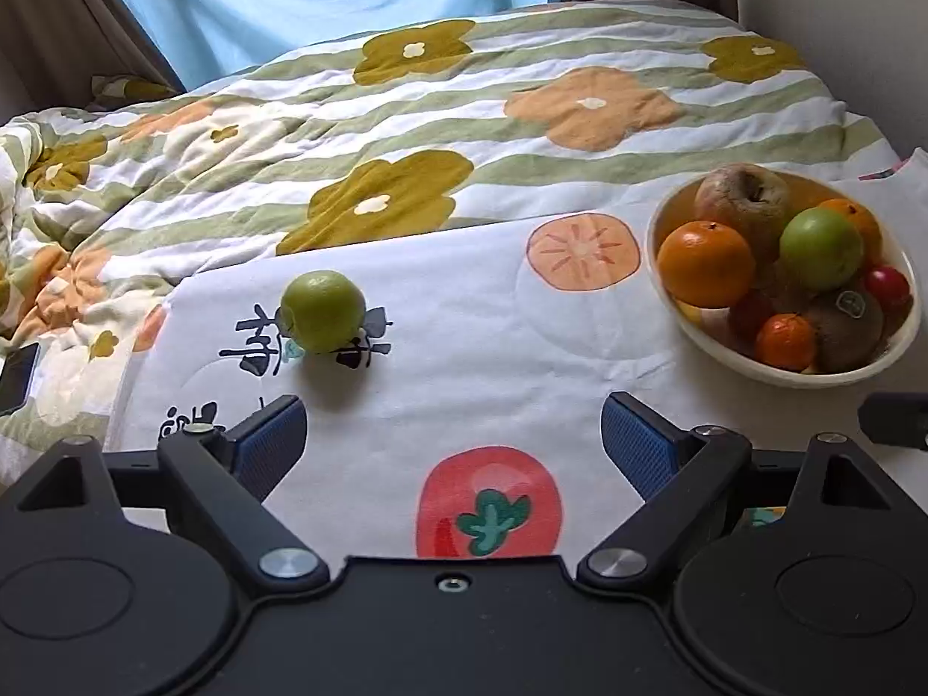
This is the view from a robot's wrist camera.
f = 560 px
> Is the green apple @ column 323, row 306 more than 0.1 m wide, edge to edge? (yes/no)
no
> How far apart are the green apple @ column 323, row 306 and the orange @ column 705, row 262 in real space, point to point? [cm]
The distance is about 23.1 cm.
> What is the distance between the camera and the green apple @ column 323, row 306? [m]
0.346 m, roughly.
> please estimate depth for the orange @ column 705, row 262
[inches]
That's 11.2 in.
